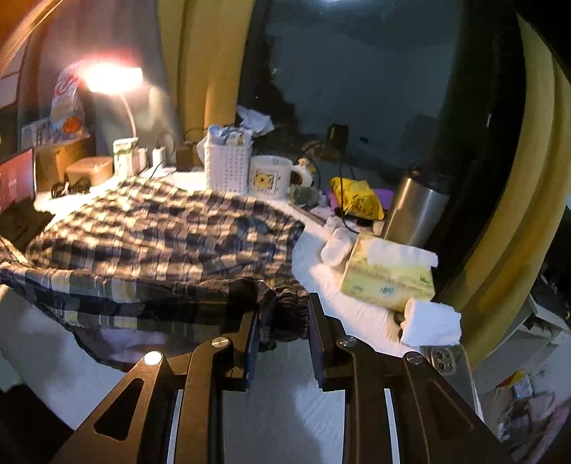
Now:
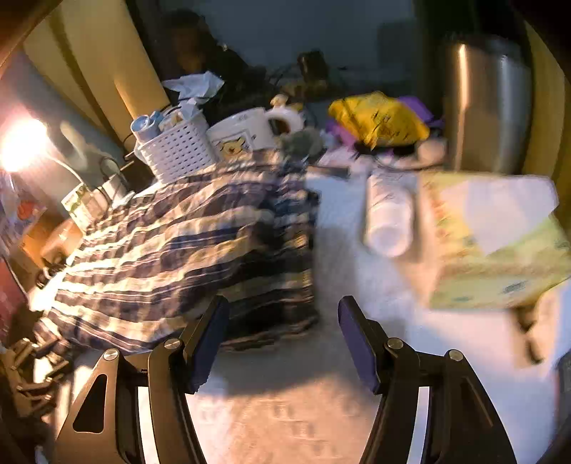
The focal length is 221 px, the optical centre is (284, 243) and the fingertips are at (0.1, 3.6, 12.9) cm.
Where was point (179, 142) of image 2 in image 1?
[233, 158]
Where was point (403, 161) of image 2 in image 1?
[361, 228]
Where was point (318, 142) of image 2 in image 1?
[315, 198]
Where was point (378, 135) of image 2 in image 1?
[351, 208]
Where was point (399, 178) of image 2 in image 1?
[351, 234]
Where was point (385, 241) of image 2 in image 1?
[329, 256]
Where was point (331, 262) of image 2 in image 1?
[298, 260]
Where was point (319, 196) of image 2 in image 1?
[304, 226]
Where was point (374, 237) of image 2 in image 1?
[324, 252]
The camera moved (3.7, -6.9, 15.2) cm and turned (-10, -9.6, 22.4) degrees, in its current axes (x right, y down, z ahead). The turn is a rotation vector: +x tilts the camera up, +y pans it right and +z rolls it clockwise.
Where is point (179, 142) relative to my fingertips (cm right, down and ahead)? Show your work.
Match in image 1: (233, 158)
Lens distortion: too large to triangulate
Depth by eye ≈ 26.4 cm
Right of the camera ≈ -14.9 cm
Down from the camera ≈ -14.3 cm
Offset = (right, down, depth) - fingertips = (-14.9, -14.3, 26.4) - (0.1, 3.6, 12.9) = (-15.0, -17.9, 13.5) cm
If I closed now, would that point be between the fingertips? no
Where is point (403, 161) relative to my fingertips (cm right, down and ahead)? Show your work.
Match in image 1: (361, 228)
Lens distortion: too large to triangulate
Depth by eye ≈ 23.2 cm
Right of the camera ≈ 14.9 cm
Down from the camera ≈ -10.2 cm
Offset = (right, down, depth) - fingertips = (14.9, -10.2, 23.2) - (0.1, 3.6, 12.9) = (14.8, -13.8, 10.3) cm
If I closed now, would that point be between the fingertips? no
